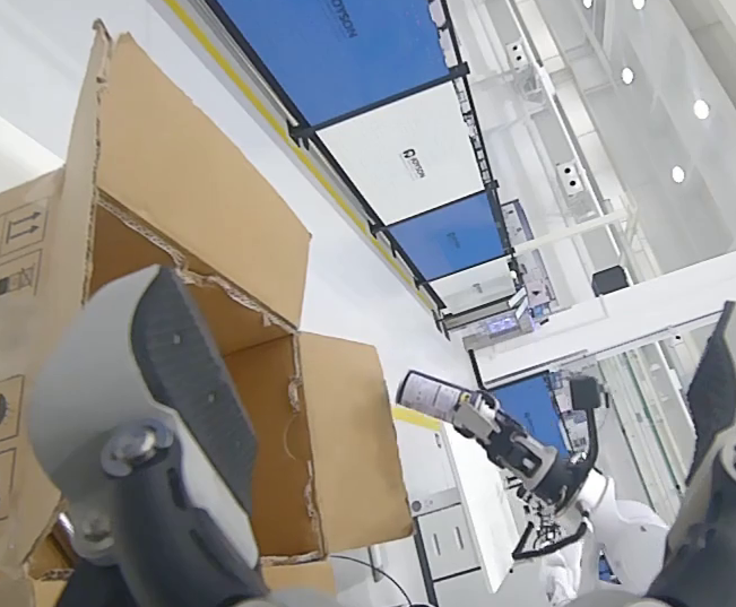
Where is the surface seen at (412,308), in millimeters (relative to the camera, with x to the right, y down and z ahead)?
(408, 38, 4862)

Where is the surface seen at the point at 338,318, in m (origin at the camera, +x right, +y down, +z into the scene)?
(-0.158, 0.082, 3.169)

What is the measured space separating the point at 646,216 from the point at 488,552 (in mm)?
5555

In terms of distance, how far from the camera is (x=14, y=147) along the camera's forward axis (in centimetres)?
54.4

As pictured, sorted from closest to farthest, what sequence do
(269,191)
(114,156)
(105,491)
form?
(105,491) → (114,156) → (269,191)

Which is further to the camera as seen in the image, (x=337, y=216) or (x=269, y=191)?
(x=337, y=216)

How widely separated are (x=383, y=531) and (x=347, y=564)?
188.2cm

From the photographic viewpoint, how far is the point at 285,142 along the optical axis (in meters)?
3.134

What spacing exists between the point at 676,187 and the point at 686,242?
67.0cm

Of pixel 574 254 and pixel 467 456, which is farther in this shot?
pixel 574 254

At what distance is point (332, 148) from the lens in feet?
11.140

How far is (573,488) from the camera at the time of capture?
553 mm

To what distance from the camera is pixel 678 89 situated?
5.171m

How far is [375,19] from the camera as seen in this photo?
2673 millimetres

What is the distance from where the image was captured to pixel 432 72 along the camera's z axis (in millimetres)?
3011

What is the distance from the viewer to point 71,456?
87 millimetres

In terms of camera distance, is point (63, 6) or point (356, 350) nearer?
point (356, 350)

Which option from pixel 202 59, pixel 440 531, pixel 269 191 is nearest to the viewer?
pixel 269 191

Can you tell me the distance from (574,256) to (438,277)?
6.120 feet

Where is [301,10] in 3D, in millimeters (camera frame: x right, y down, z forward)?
(-323, -1409, 2584)

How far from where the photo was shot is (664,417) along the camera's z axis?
19.747 ft

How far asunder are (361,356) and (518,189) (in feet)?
18.617

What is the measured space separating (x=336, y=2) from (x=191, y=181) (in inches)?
98.23
